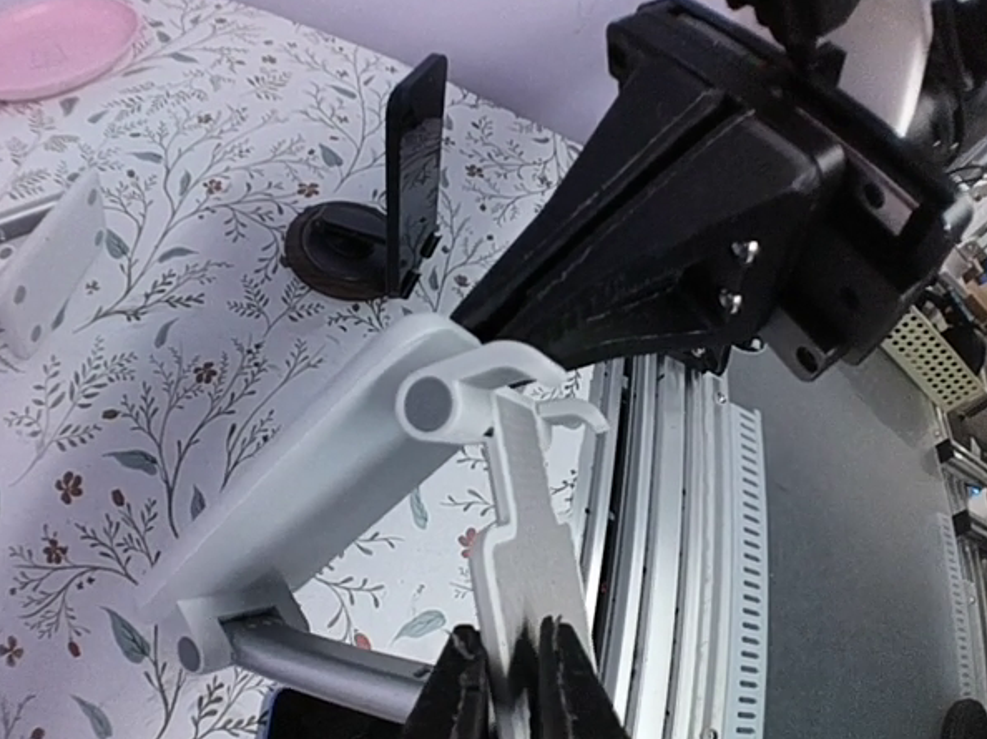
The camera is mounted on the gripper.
Compared with the jaws, the dark phone seen at column 419, row 97 is off to the left.
The forward distance from the fingertips along the approach axis to the round dark stand seen at column 338, row 238 is 312 millimeters.
Relative to where the gripper currently aims, the round dark stand seen at column 338, row 238 lies 122 millimeters left and 1 millimeter up.
Only counting the approach direction, the dark phone seen at column 419, row 97 is forward of the fingertip plane by 246 millimeters.
The TCP, moving up or down in the tool frame to center on the dark phone seen at column 419, row 97, needs to go 94 millimeters up.
